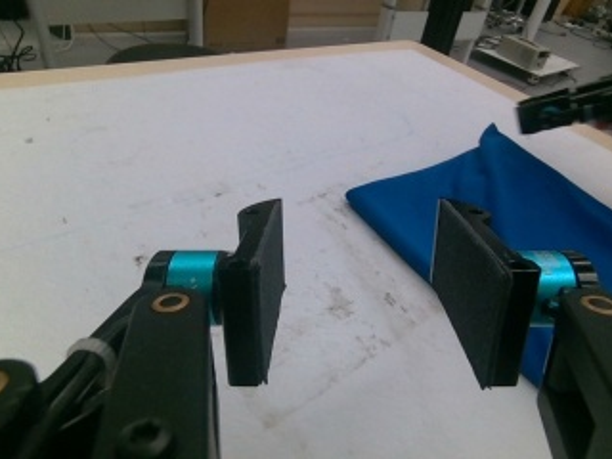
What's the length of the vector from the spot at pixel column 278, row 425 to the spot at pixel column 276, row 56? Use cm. Roughly 45.1 cm.
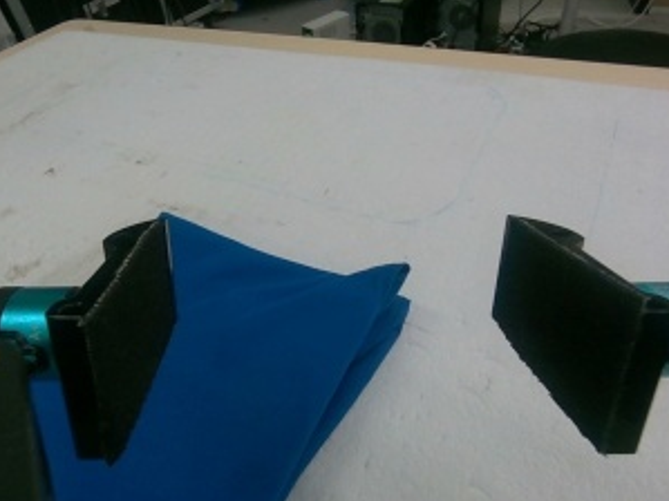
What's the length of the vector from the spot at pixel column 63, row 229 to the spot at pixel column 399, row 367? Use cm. Roughly 23.7 cm.
